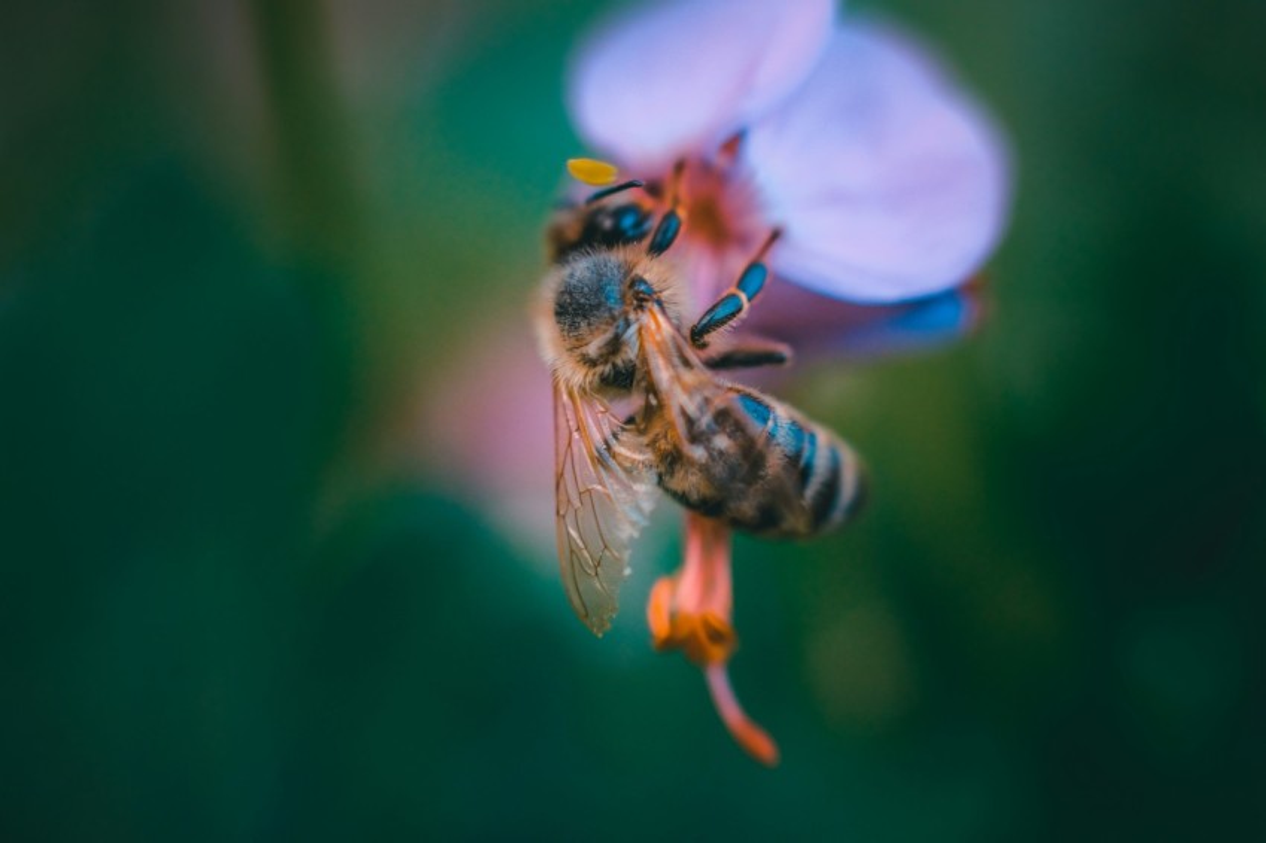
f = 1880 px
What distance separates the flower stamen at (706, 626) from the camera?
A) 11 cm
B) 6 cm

B

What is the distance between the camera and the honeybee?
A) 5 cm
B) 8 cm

A

